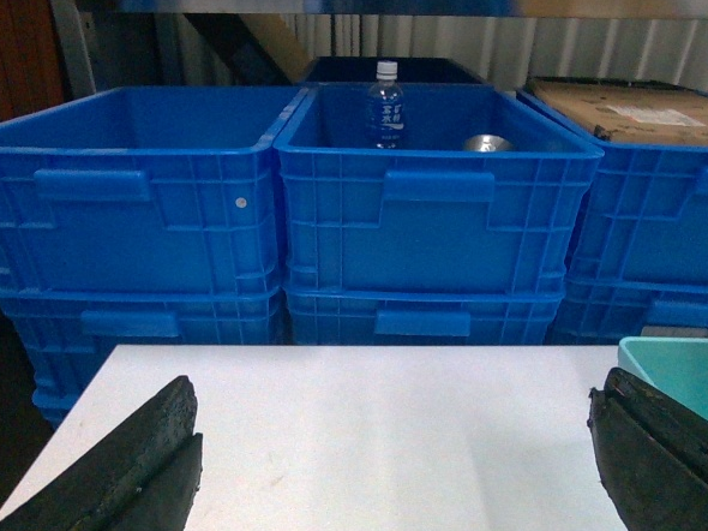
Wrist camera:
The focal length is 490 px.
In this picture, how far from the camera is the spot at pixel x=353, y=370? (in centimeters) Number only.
49.7
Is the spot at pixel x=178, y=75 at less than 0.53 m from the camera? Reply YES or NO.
NO
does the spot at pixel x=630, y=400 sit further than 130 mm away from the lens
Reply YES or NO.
NO
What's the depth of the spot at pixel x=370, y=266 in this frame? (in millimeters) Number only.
519
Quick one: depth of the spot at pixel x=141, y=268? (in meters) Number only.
0.501
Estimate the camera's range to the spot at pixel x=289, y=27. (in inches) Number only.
69.2
